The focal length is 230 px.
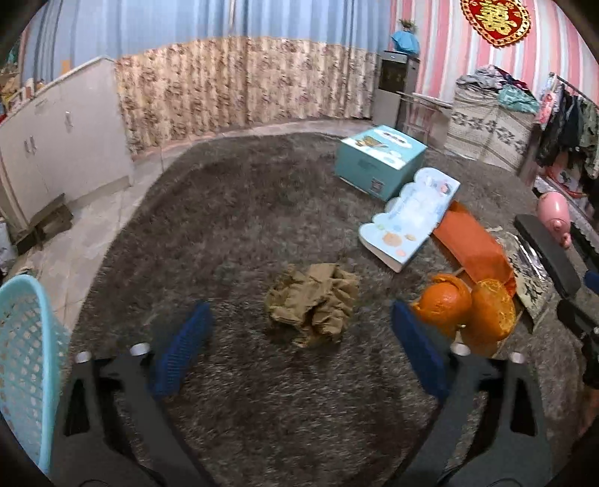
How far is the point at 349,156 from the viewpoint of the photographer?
0.768 feet

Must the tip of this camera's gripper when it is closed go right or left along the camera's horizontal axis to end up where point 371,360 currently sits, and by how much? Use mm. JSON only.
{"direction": "right", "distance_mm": 44}

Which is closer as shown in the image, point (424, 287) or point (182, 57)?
point (424, 287)

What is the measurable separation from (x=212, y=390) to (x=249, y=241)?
11.3 centimetres

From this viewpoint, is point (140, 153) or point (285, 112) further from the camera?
point (285, 112)

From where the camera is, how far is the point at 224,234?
0.599 ft

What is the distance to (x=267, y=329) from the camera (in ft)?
0.420

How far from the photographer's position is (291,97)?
83.28 inches

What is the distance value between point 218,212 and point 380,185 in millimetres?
164

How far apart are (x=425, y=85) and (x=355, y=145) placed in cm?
286.3

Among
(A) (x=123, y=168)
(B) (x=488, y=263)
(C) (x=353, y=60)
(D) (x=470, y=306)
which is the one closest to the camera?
(D) (x=470, y=306)

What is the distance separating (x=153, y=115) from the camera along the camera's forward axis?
151.1cm

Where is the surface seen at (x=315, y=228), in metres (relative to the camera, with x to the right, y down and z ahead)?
(0.015, -0.009, 0.196)

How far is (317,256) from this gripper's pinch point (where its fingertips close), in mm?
51

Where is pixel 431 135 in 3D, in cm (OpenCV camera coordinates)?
(152.0, -118.7, 214.2)

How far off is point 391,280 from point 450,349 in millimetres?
99

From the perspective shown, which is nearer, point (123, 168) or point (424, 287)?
point (424, 287)

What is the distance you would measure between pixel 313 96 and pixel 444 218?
8.321ft

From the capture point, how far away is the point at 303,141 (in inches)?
12.88

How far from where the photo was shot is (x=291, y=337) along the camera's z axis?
12.6 cm

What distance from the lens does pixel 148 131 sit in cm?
156.8

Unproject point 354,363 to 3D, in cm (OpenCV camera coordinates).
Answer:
(3.2, 7.1, 11.7)

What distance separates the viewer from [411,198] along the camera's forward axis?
0.220 meters

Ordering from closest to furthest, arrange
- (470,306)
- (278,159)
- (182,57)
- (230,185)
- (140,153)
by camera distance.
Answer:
(470,306), (230,185), (278,159), (182,57), (140,153)

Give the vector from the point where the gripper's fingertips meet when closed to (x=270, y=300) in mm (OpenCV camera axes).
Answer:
(-16, 1, 1)

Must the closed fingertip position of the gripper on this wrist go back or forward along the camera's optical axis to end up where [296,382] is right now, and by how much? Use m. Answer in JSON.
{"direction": "back", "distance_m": 0.024}

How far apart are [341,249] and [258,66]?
7.405 ft
